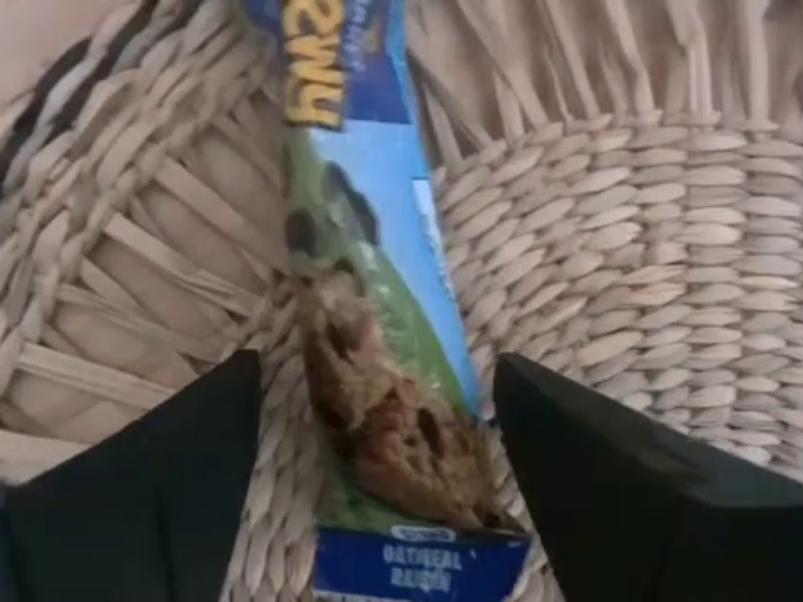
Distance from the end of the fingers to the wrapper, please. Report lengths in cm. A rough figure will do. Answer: approximately 3cm
